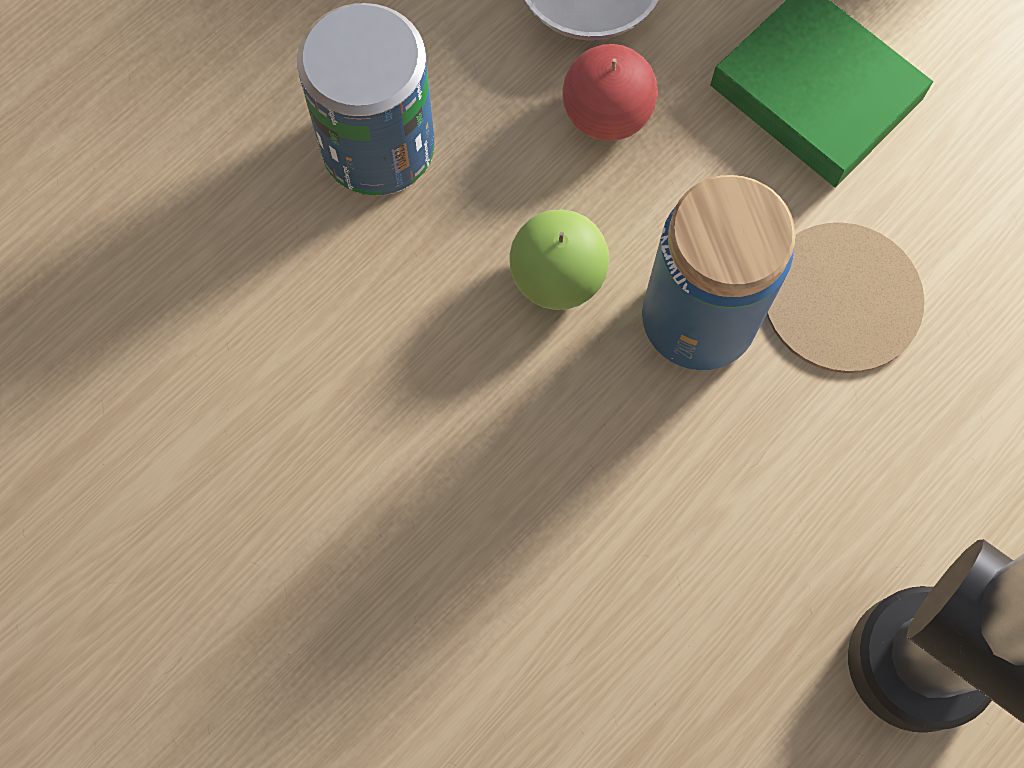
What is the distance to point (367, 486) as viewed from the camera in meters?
0.784

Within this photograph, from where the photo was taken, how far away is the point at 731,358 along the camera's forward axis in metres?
0.792

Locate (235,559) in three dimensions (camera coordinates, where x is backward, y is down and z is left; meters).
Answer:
(-0.770, 0.103, 0.163)

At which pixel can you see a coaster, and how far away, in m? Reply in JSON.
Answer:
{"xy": [847, 299], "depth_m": 0.818}

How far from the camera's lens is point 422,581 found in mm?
766

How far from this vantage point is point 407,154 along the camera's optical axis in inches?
31.59

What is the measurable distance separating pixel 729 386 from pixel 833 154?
0.164 meters

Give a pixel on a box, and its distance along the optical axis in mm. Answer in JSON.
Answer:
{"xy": [820, 85], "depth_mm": 843}

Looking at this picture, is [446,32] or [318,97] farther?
[446,32]

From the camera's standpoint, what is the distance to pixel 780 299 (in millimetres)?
818

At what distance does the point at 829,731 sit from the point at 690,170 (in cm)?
35.8

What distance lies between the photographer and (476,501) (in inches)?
30.75

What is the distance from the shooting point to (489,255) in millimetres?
831

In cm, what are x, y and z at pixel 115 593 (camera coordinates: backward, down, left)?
(-76.3, 12.2, 23.1)

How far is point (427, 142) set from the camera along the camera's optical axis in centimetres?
81.9

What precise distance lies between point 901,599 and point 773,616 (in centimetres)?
7.4

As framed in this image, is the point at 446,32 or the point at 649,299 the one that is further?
the point at 446,32

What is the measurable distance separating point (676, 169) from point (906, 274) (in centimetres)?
16.0

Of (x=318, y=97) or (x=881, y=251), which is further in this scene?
(x=881, y=251)
